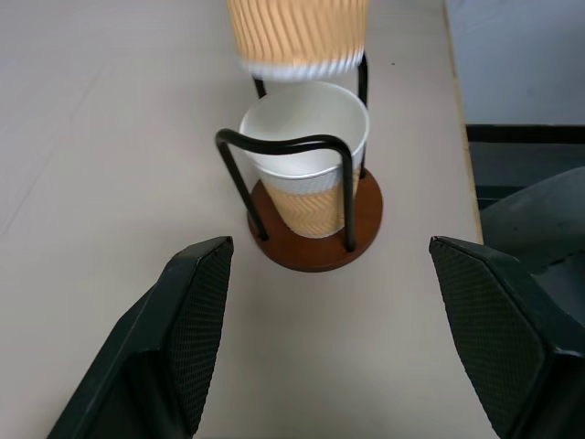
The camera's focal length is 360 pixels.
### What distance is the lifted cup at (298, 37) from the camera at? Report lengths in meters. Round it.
Looks like 0.13 m.

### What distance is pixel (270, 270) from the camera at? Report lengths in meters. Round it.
Looks like 0.25 m.

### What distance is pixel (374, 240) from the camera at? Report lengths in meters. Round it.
Looks like 0.25 m.

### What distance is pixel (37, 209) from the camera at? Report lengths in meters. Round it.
Looks like 0.30 m.

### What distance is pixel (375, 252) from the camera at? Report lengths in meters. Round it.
Looks like 0.24 m.

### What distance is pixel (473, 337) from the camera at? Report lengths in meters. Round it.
Looks like 0.08 m.

